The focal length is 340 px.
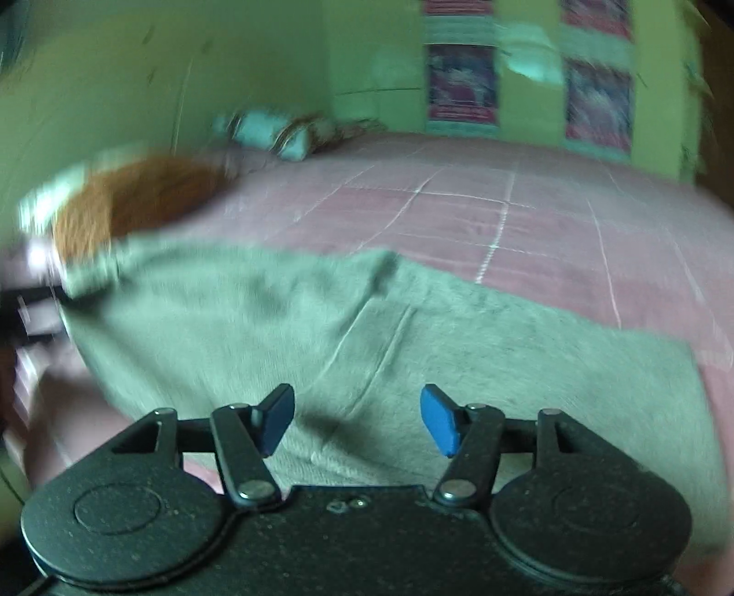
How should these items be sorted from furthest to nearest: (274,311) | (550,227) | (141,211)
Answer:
(141,211) > (550,227) > (274,311)

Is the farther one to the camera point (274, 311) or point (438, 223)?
point (438, 223)

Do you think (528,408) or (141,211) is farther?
(141,211)

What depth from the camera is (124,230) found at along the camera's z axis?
1.548 feet

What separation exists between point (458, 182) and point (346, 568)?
2.109ft

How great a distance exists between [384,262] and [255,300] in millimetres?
125

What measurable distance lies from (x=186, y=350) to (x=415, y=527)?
0.812 feet

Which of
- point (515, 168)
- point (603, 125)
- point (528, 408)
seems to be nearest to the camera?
point (528, 408)

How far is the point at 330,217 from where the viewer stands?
1.599 feet

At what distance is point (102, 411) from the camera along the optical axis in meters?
0.198

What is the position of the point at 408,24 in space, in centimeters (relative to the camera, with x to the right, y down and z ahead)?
(26.4, -154.9, 132.7)

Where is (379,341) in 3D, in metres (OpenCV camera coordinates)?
(0.014, 0.020, 0.246)

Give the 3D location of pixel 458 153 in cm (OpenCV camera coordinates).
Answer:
(26.7, -43.1, 82.6)

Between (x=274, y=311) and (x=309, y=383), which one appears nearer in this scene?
(x=309, y=383)

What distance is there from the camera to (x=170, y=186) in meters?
0.561

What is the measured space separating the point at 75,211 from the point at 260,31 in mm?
1269

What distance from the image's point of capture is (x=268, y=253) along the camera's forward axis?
0.354 meters

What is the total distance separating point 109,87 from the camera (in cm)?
66.3

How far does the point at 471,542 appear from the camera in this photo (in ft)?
0.146

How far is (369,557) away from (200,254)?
14.84 inches

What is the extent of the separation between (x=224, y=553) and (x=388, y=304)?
0.249 meters

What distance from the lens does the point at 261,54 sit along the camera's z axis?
116.0 cm

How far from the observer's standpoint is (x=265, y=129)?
0.886 m
